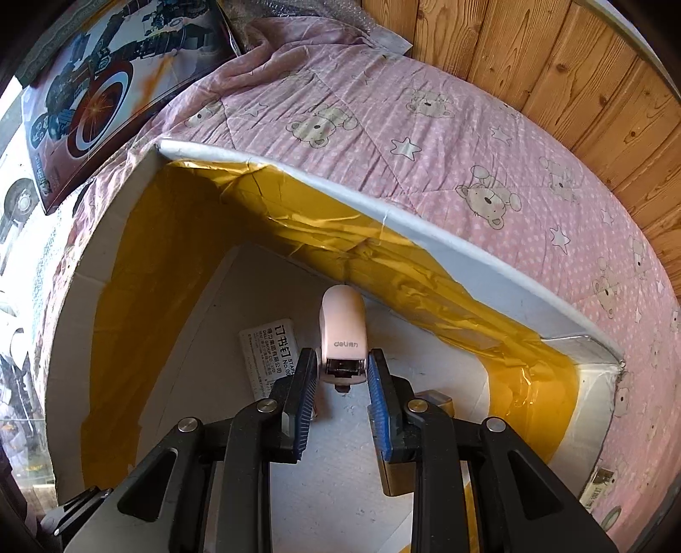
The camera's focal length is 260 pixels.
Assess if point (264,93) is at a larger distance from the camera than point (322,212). yes
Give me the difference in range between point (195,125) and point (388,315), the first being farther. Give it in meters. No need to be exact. 0.06 metres farther.
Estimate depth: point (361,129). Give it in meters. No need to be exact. The depth is 0.22 metres.
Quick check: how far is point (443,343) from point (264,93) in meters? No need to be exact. Looks like 0.32 metres.
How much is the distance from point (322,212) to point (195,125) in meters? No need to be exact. 0.28 metres
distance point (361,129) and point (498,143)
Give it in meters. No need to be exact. Roughly 0.15 metres.
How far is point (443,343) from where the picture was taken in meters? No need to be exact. I'd estimate 0.17 metres.
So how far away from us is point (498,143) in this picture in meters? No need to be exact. Depth: 0.21 metres.
